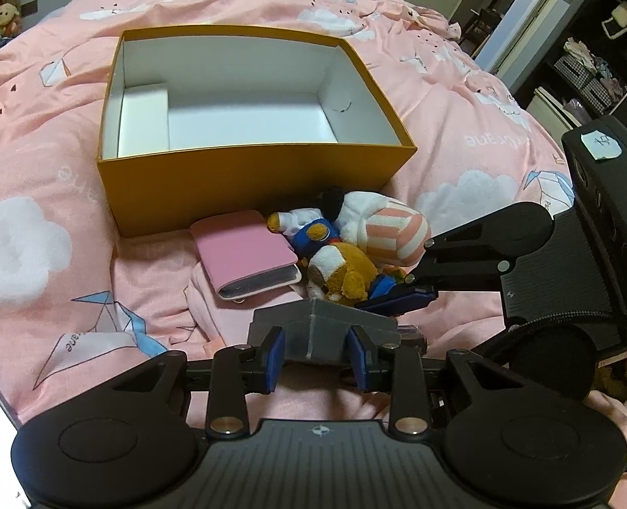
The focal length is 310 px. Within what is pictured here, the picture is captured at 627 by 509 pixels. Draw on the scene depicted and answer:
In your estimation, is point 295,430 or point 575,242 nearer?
point 295,430

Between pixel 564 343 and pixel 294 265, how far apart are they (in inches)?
8.71

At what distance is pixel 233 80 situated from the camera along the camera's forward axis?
345mm

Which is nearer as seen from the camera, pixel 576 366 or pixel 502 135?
pixel 576 366

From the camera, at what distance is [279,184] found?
0.268 metres

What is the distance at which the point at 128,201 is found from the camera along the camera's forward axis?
0.204 m

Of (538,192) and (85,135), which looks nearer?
(85,135)

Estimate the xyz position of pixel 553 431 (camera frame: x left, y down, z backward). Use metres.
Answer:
(-0.052, 0.039, -0.045)

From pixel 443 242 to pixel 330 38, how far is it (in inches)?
11.87

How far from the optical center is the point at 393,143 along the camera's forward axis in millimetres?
319

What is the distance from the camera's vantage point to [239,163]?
22.0 cm

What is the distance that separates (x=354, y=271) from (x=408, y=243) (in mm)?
54

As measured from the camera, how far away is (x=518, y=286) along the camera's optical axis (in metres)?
0.158

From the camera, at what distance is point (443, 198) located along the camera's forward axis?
1.073ft

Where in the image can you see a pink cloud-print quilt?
[44,155]

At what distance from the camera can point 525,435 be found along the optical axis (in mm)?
47

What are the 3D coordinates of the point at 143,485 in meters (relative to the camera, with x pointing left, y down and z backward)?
(0.031, 0.041, -0.038)
